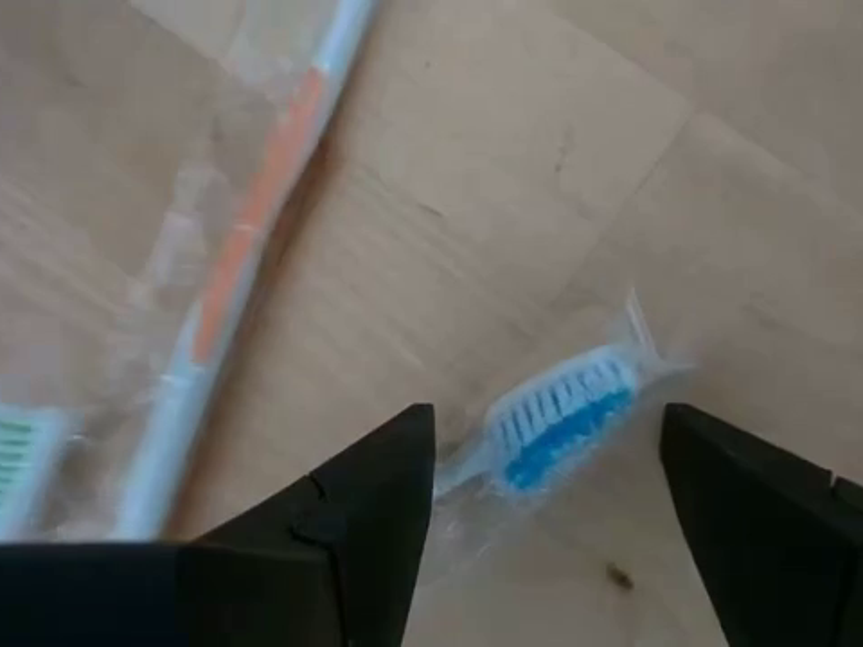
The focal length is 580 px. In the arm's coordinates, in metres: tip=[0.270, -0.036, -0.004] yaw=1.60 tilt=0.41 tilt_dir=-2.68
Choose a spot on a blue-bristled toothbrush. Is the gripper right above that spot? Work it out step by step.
Blue-bristled toothbrush: pixel (549, 419)
Going straight down, the gripper lands at: (549, 424)
Offset right in the image ≈ 0.000 m
Offset up in the image ≈ 0.001 m
Image right, in the arm's axes = (cos(yaw), sin(yaw)) = (cos(1.60), sin(1.60)) = (-0.029, 1.000)
Image up, in the arm's axes = (-sin(yaw), cos(yaw)) = (-1.000, -0.029)
Move = offset right * image right + offset up * image up = 0.000 * (-0.029, 1.000) + 0.001 * (-1.000, -0.029) = (-0.001, 0.000) m
Goal = tip + move = (0.270, -0.036) + (-0.001, 0.000) = (0.269, -0.036) m
Distance to move = sqrt((-0.001)^2 + 0.000^2) = 0.001 m
Lined up (within 0.02 m)? 0.001 < 0.02, so yes
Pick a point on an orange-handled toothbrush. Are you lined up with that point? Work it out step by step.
Orange-handled toothbrush: pixel (249, 214)
Going straight down, the gripper lands at: (549, 424)
Offset right in the image ≈ -0.063 m
Offset up in the image ≈ 0.043 m
Image right, in the arm's axes = (cos(yaw), sin(yaw)) = (cos(1.60), sin(1.60)) = (-0.029, 1.000)
Image up, in the arm's axes = (-sin(yaw), cos(yaw)) = (-1.000, -0.029)
Move = offset right * image right + offset up * image up = -0.063 * (-0.029, 1.000) + 0.043 * (-1.000, -0.029) = (-0.041, -0.064) m
Goal = tip + move = (0.270, -0.036) + (-0.041, -0.064) = (0.229, -0.100) m
Distance to move = sqrt((-0.041)^2 + (-0.064)^2) = 0.076 m
Lined up (within 0.02 m)? 0.076 >= 0.02, so no
